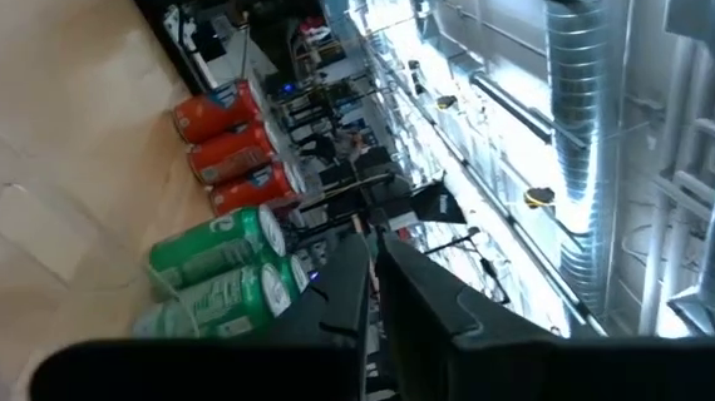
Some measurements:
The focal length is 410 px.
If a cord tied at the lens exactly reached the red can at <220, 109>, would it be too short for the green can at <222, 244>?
no
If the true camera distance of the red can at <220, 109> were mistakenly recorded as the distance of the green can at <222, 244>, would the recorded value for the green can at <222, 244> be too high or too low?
too high
